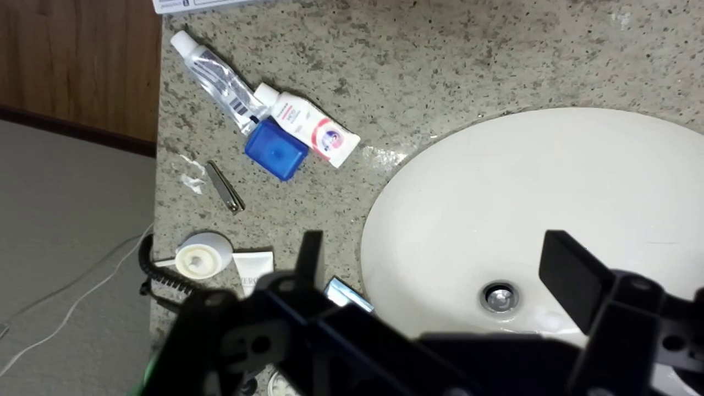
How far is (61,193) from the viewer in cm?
106.5

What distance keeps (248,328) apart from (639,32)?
1.194ft

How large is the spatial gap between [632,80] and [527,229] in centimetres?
15.3

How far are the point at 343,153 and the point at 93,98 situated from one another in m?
1.307

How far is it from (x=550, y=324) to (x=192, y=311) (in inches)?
16.48

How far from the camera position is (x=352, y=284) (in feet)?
1.408

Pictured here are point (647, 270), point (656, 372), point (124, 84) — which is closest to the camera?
point (647, 270)

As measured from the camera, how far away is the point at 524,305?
0.422 m

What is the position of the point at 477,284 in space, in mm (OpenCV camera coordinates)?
(128, 90, 423)

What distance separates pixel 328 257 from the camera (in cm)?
42.1

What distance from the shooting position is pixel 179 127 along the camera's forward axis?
39.6 centimetres

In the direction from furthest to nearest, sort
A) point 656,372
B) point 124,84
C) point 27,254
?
point 124,84, point 27,254, point 656,372

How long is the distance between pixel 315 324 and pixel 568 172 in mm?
343

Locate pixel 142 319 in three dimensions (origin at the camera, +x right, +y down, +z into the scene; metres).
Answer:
(-0.445, 0.254, 0.847)

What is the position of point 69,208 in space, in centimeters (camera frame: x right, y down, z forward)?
(-72.7, 2.4, 102.7)

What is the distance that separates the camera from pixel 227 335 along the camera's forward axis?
0.097m

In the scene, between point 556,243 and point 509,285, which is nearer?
point 556,243

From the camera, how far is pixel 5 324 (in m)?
0.745

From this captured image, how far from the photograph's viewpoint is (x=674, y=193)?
36.1 centimetres

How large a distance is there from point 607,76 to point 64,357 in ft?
3.017

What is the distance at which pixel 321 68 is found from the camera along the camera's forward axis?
0.358 m

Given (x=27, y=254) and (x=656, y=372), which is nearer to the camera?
(x=656, y=372)

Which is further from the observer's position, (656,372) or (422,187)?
(656,372)
